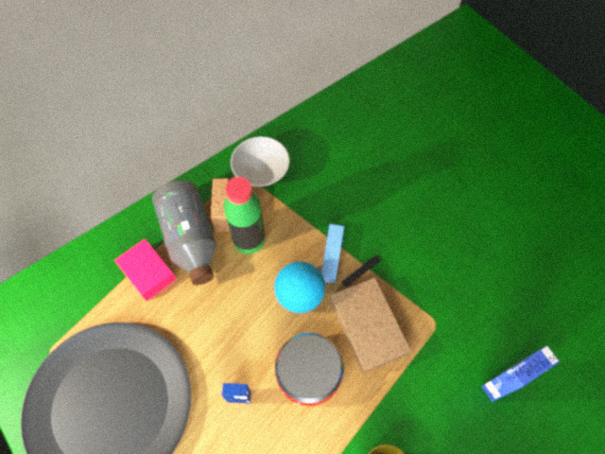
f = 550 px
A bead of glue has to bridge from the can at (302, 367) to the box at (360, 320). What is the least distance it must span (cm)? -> 1.9
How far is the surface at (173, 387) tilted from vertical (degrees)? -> 71
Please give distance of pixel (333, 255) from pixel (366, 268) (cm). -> 5.0
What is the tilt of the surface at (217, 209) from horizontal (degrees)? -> 0
